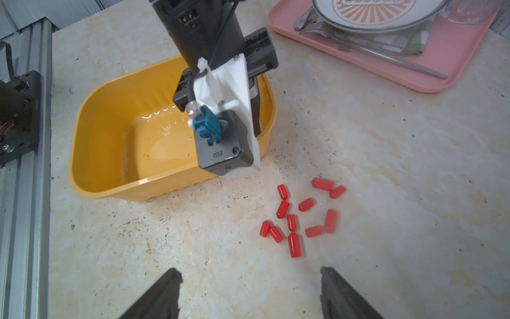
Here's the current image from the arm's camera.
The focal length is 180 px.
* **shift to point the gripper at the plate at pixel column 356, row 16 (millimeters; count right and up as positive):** 164, 163
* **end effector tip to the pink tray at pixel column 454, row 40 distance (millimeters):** 407
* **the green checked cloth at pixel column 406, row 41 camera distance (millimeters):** 256
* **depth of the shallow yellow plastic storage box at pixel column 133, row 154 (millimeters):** 273
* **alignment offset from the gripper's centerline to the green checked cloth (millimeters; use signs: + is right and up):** 219, 125
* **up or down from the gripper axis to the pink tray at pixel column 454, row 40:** up
